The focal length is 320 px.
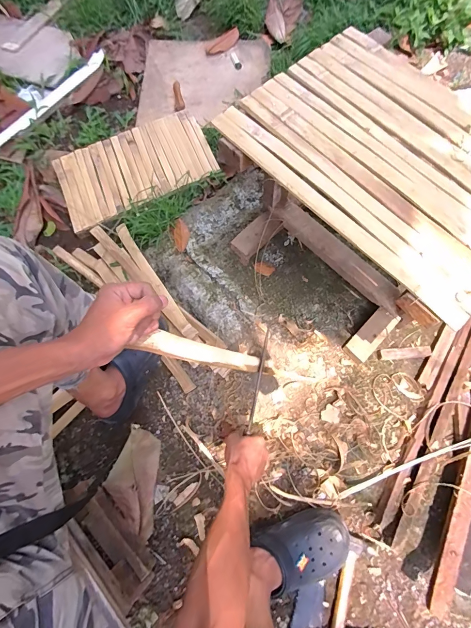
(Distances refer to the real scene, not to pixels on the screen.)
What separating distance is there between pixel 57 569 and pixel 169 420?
39.3cm

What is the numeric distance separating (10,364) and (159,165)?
2.648 feet

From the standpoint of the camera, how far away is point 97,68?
3.790 ft

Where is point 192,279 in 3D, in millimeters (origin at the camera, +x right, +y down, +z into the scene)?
(-109, -95, 867)

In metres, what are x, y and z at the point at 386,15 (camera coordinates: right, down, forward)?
(0.531, -1.036, 1.055)

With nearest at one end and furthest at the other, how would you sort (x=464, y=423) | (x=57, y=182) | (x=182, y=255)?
(x=464, y=423) → (x=182, y=255) → (x=57, y=182)

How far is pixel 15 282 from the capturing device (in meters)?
0.411

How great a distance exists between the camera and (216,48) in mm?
1187

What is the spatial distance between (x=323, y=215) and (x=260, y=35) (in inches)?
46.60

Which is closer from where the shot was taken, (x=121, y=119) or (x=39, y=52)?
(x=121, y=119)

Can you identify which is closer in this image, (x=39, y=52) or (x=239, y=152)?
(x=239, y=152)

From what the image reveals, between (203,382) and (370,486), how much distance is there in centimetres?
45.1

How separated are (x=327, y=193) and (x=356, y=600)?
801 millimetres

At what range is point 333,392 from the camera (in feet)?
2.434

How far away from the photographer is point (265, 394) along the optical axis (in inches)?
30.38

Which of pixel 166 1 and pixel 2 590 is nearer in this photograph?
pixel 2 590

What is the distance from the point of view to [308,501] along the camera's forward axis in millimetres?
711

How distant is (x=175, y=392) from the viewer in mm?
823

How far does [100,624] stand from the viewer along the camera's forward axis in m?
0.426

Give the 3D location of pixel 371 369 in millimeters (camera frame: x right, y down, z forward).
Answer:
(336, 134, 758)

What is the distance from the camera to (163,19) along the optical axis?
4.107 feet

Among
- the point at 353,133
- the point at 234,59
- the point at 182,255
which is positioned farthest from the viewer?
the point at 234,59

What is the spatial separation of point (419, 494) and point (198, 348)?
1.813ft
